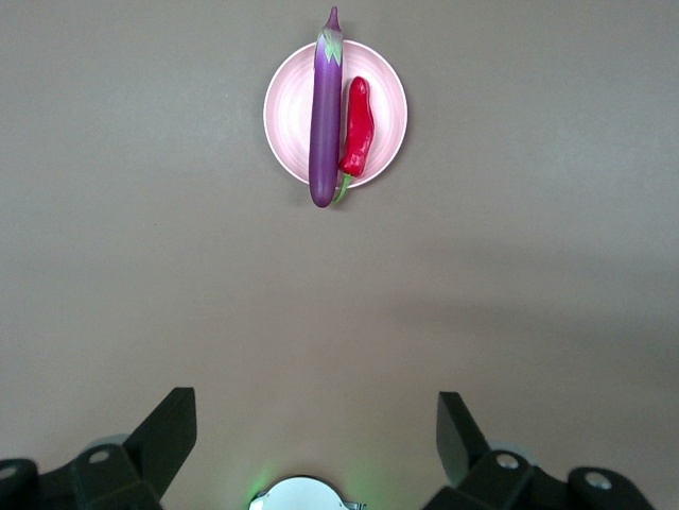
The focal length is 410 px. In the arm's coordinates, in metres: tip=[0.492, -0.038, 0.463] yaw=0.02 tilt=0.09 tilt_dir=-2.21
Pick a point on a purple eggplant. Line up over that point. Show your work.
Purple eggplant: pixel (326, 111)
Going straight down, the gripper lands at: (352, 251)
Offset right in the image ≈ -0.030 m
Offset up in the image ≈ 0.194 m
Image right, in the arm's axes = (cos(yaw), sin(yaw)) = (cos(0.02), sin(0.02)) = (1.000, 0.020)
Image up, in the arm's axes = (-sin(yaw), cos(yaw)) = (-0.020, 1.000)
Move = offset right × image right + offset up × image up = -0.030 × (1.000, 0.020) + 0.194 × (-0.020, 1.000) = (-0.034, 0.193) m
Target = tip + move = (0.492, -0.038) + (-0.034, 0.193) = (0.458, 0.155) m
Length of the move = √((-0.034)² + 0.193²) = 0.196 m
Lined up before moving (within 0.02 m)? 0.196 ≥ 0.02, so no
